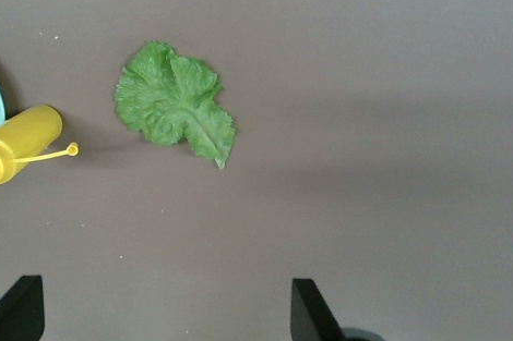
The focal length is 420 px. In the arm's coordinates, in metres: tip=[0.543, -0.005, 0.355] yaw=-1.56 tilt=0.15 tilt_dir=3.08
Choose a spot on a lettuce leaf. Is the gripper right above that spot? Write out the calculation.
Lettuce leaf: pixel (173, 102)
Spot straight below the gripper: (190, 109)
Gap right in the picture ≈ -0.020 m
Gap up in the picture ≈ 0.007 m
Picture right, in the arm's axes = (cos(yaw), sin(yaw)) = (cos(-1.56), sin(-1.56)) = (0.011, -1.000)
Picture up, in the arm's axes = (-sin(yaw), cos(yaw)) = (1.000, 0.011)
Move = gap right × picture right + gap up × picture up = -0.020 × (0.011, -1.000) + 0.007 × (1.000, 0.011) = (0.007, 0.020) m
New position = tip + move = (0.543, -0.005) + (0.007, 0.020) = (0.550, 0.015) m
Length of the move = √(0.007² + 0.020²) = 0.021 m
Lined up (within 0.02 m)? 0.021 ≥ 0.02, so no
